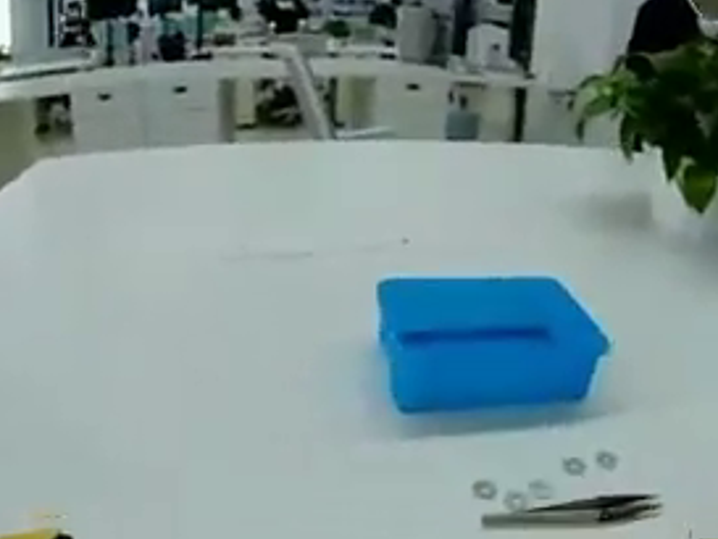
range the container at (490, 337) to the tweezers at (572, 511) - 20.2 centimetres
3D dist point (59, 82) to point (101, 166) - 191.9 centimetres
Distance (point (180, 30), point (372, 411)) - 543.8 centimetres
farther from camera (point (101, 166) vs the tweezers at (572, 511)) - point (101, 166)
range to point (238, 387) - 42.6 centimetres
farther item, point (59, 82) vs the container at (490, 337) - point (59, 82)
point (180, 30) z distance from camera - 491.8 centimetres
